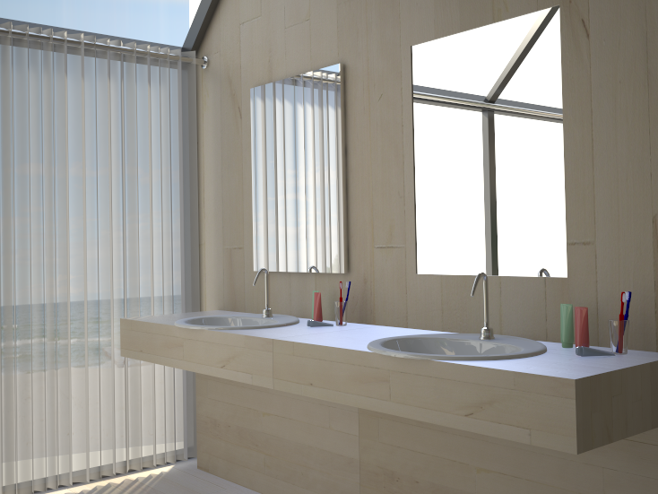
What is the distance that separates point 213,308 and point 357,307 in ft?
3.62

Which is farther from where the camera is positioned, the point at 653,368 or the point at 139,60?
the point at 139,60

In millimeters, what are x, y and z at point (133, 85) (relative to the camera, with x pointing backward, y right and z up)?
(-3838, -951, 784)

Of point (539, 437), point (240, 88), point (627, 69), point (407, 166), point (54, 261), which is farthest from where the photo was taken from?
point (240, 88)

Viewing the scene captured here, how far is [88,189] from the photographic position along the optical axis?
371cm

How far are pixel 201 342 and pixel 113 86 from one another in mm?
1422

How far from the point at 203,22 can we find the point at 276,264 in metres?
1.36

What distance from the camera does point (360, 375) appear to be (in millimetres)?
2446

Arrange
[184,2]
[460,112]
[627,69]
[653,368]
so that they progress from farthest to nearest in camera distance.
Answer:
[184,2], [460,112], [627,69], [653,368]

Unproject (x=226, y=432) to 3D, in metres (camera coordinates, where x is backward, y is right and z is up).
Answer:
(-3.77, -0.48, -0.87)

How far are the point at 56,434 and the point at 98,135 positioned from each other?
1.38 m

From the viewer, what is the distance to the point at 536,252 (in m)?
2.58

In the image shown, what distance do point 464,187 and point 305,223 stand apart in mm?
886

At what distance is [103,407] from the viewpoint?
378 cm

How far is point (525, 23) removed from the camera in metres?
2.59

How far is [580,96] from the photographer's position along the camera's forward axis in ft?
7.99

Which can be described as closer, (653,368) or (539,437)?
(539,437)

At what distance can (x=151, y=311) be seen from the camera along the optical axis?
3886 millimetres

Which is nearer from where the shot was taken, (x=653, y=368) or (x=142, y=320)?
(x=653, y=368)

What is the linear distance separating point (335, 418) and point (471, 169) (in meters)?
1.13

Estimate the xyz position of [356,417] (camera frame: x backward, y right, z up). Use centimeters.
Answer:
(-306, 10, -65)

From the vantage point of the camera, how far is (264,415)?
353 centimetres

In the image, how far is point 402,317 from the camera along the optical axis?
305cm
